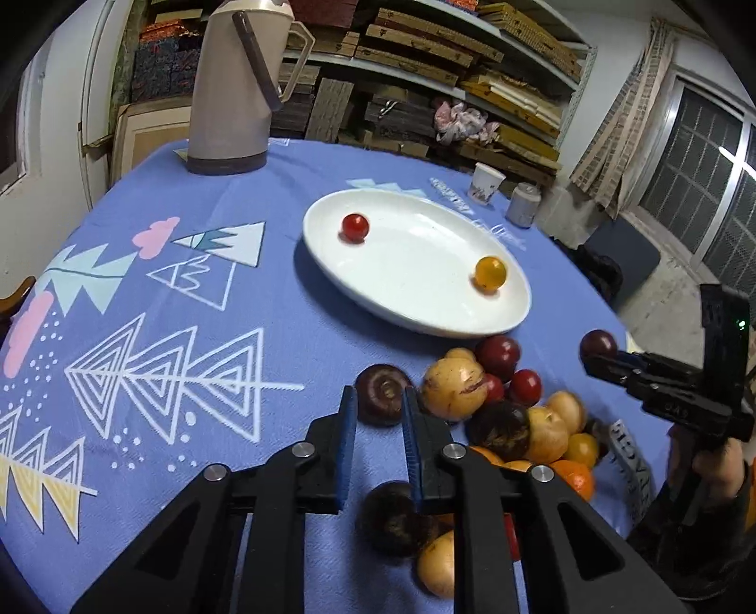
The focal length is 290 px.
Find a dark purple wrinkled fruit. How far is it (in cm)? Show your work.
Location: (379, 384)
Endpoints: (371, 424), (388, 365)
Size in pixels = sqrt((388 - 371)^2 + (424 - 365)^2) = 61 px
Physical size: about 4.1 cm
Distance = focal length * physical size / size in pixels = 290 * 4.1 / 61 = 19.5 cm
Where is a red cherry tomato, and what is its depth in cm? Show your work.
Location: (355, 226)
Endpoints: (355, 213), (355, 242)
Size in pixels = 242 - 213 = 29 px
Physical size: about 3.2 cm
Distance = focal length * physical size / size in pixels = 290 * 3.2 / 29 = 32.0 cm
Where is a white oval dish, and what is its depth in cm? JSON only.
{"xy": [410, 271], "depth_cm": 30.4}
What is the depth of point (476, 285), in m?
0.325
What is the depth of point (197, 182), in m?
0.356
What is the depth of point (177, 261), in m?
0.231
